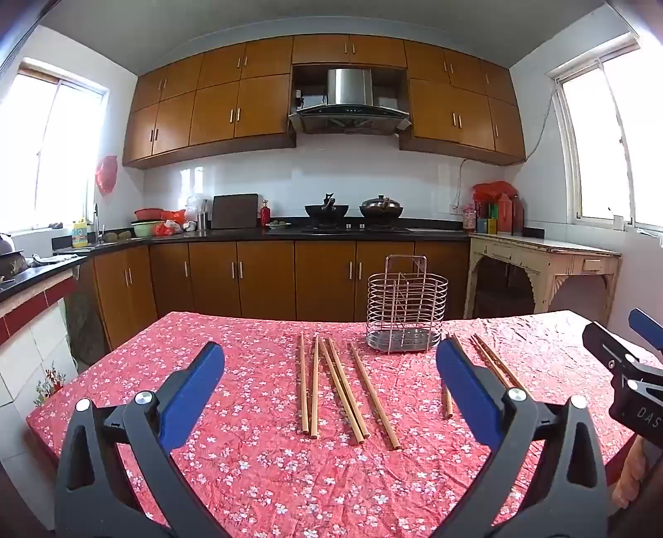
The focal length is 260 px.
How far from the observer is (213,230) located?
195.0 cm

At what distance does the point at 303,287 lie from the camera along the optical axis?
1607 mm

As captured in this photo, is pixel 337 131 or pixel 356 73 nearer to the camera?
pixel 356 73

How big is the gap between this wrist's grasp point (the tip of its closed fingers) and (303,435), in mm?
197

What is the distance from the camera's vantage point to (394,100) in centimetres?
187.4

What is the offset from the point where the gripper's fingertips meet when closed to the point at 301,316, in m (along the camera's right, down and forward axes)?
(-0.191, 0.278, 1.517)

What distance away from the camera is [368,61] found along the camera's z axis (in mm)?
1477

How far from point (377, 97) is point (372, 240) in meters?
1.397

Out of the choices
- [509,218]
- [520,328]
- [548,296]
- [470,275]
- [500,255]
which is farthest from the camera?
[509,218]

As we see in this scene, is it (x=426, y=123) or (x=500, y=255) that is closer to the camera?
(x=500, y=255)

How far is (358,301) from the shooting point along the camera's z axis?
162.6cm

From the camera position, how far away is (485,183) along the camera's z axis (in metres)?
1.963

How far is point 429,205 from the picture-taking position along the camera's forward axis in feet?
6.739

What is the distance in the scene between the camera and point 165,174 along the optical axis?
6.581ft

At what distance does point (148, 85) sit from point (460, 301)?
329.8cm

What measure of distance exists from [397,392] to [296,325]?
0.293 metres

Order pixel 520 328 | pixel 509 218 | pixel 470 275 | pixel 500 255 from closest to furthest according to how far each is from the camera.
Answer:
pixel 520 328, pixel 500 255, pixel 470 275, pixel 509 218

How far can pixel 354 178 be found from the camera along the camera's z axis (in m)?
2.022

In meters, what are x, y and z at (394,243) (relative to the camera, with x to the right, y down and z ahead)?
(0.397, -0.158, 1.553)

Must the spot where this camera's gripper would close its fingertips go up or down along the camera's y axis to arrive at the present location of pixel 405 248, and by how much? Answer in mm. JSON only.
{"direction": "up", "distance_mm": 166}

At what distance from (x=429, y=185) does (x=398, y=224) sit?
458 mm

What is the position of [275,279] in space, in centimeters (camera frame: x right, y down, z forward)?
(-35.0, 6.7, 159.5)

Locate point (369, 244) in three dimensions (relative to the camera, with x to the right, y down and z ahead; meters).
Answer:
(0.237, -0.151, 1.555)

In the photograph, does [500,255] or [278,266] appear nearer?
[500,255]

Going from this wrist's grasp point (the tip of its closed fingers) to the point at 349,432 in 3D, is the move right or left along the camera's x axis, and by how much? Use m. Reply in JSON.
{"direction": "right", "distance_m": 0.022}

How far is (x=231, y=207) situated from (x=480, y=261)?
1.934 m

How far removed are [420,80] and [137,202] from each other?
2793mm
